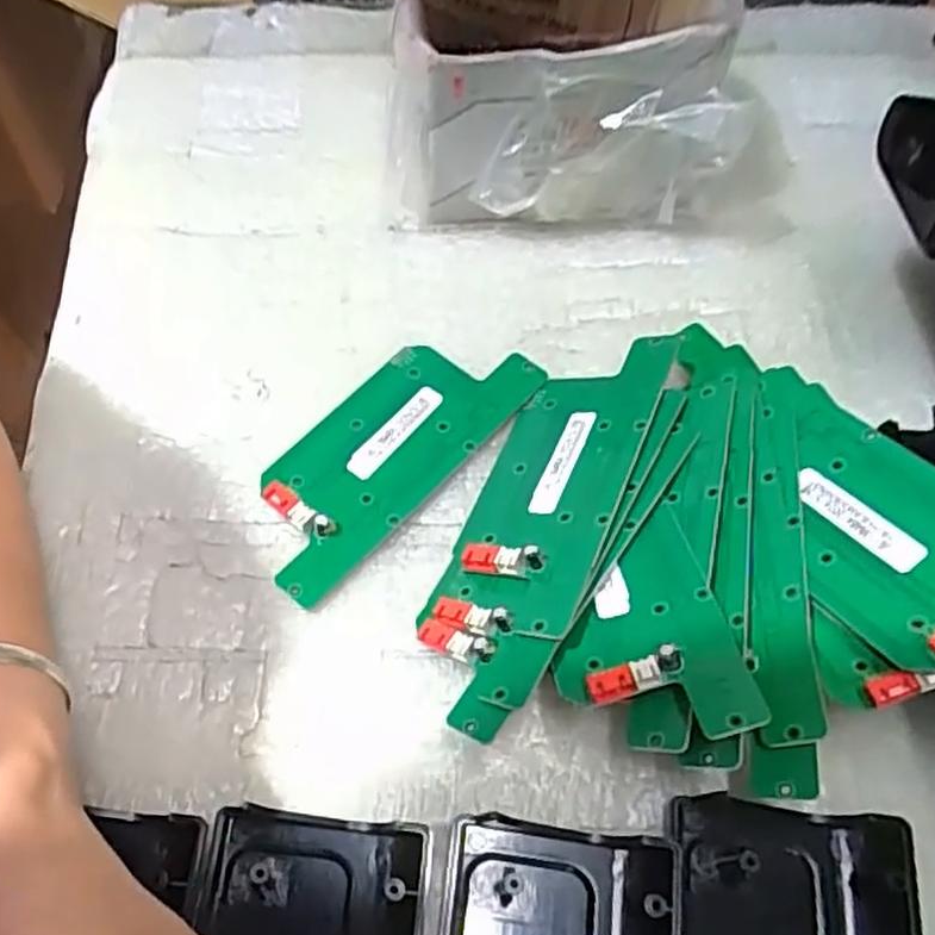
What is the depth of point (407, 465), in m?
0.318
